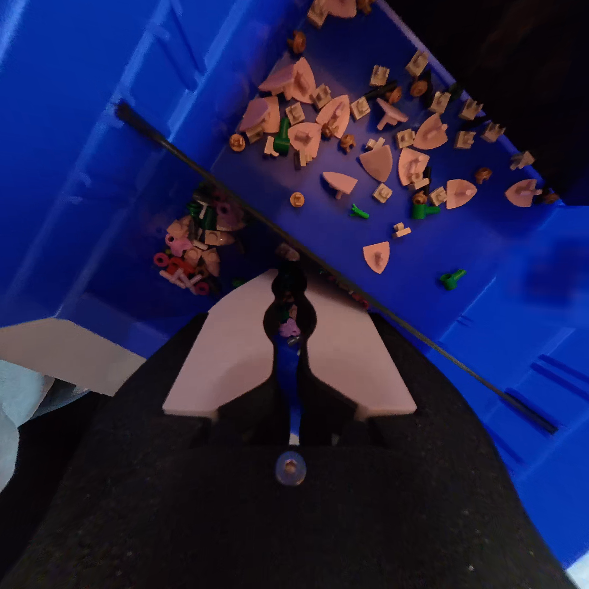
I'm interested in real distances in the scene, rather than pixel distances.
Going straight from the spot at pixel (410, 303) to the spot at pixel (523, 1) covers fourteen centimetres.
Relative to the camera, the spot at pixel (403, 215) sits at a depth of fifteen centimetres.
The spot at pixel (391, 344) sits eight centimetres from the camera.
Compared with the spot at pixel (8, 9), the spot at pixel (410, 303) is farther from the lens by thirteen centimetres.
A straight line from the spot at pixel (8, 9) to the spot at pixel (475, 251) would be twenty centimetres long.
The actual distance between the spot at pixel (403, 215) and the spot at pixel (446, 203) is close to three centimetres.
